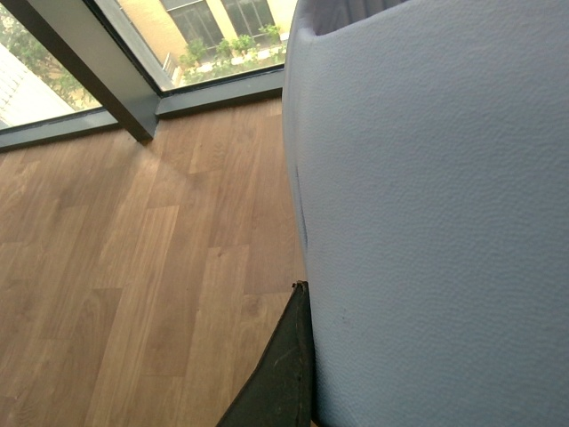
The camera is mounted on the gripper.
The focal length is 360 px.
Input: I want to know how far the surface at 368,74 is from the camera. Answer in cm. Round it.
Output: 6 cm.
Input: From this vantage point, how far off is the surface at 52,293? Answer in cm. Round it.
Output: About 89 cm from the camera.
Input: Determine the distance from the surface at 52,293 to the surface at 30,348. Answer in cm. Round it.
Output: I'd say 13 cm.
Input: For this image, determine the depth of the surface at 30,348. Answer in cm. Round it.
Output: Close to 82 cm.
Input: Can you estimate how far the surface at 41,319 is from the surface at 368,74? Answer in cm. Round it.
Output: About 103 cm, straight-line.
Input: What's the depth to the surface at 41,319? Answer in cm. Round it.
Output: About 85 cm.
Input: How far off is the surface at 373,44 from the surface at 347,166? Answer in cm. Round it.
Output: I get 2 cm.
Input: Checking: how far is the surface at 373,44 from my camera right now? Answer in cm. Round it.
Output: About 6 cm from the camera.
